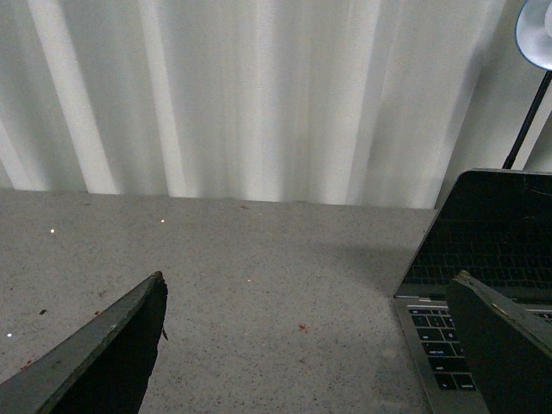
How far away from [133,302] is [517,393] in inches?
3.50

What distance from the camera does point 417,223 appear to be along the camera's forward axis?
608mm

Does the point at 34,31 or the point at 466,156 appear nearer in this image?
the point at 34,31

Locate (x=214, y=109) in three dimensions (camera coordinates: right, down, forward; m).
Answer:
(-0.102, -0.171, 0.574)

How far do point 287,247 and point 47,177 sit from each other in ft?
1.600

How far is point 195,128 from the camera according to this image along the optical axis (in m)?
0.583

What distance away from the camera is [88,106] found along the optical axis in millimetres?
558

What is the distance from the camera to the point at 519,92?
53.2 cm

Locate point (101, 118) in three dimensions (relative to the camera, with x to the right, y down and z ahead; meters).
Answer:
(-0.293, -0.158, 0.575)

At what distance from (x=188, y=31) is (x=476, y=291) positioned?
21.02 inches

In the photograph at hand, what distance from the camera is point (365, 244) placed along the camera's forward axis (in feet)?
1.788

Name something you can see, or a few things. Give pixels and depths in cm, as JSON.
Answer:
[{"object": "laptop", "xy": [492, 260], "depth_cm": 37.8}]

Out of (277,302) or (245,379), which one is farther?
(277,302)

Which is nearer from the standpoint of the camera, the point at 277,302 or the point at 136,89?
the point at 277,302

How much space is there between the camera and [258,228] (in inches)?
22.44

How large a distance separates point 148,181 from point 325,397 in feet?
1.652

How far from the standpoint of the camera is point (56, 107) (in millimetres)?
584

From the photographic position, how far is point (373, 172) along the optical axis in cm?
62.6
